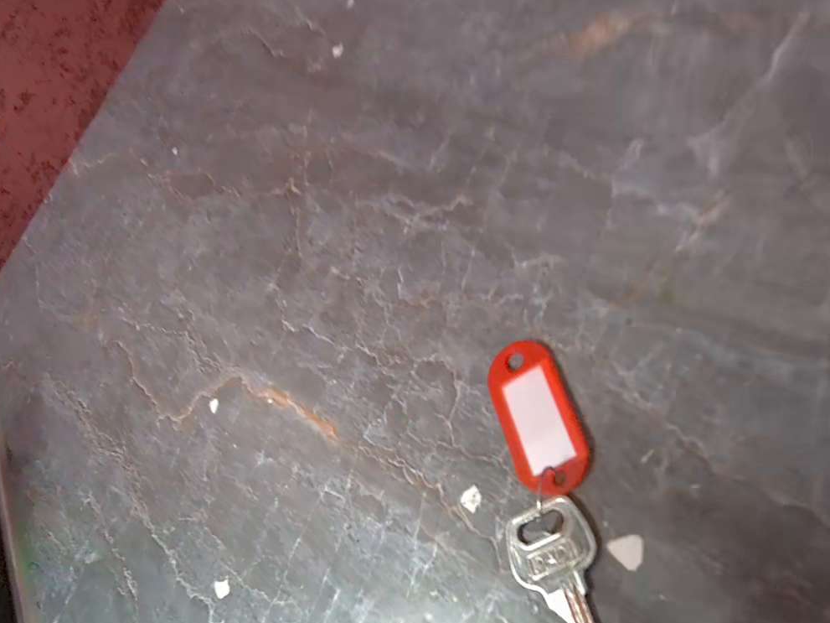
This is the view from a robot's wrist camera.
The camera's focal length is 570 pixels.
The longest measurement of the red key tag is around 48 mm.
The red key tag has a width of 22 mm.
